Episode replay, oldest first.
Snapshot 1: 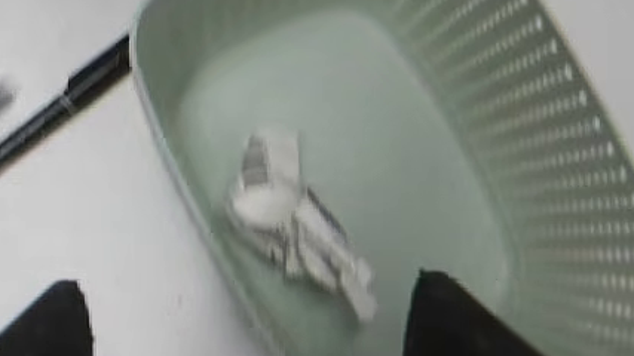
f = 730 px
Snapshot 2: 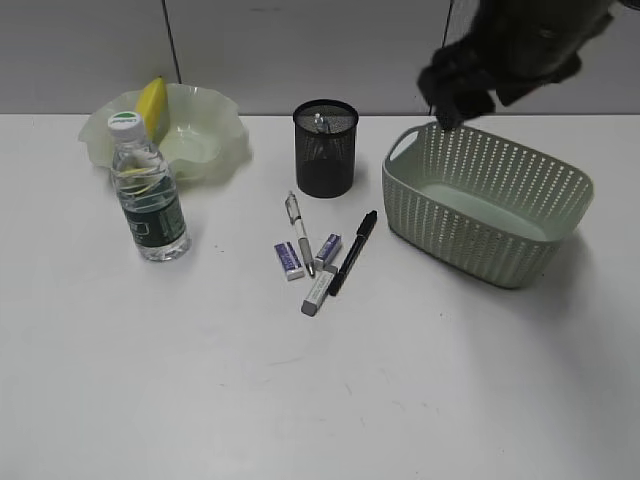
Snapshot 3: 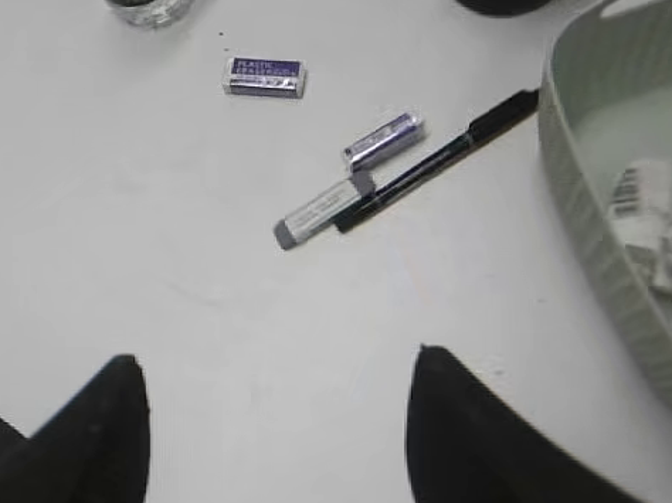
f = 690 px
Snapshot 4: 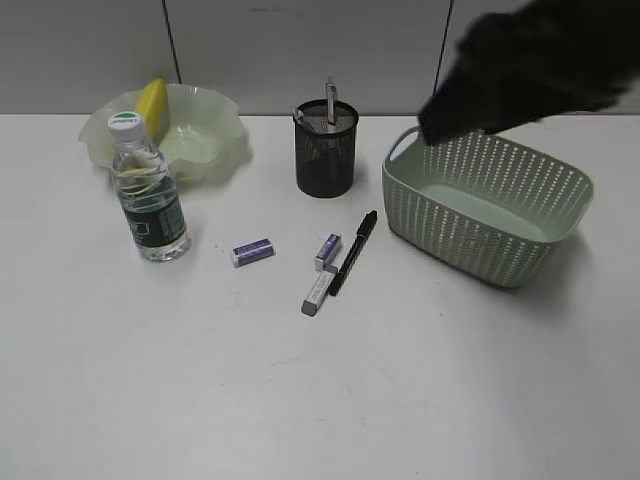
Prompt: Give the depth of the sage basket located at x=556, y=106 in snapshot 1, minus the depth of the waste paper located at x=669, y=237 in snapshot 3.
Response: -46mm

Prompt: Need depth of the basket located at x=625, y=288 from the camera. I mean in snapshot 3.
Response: 296mm

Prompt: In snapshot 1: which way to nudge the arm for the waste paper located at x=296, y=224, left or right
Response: right

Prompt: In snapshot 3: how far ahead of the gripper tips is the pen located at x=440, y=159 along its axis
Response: 271mm

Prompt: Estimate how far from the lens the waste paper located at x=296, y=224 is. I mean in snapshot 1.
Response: 318mm

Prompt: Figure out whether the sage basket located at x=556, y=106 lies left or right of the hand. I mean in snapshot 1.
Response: right

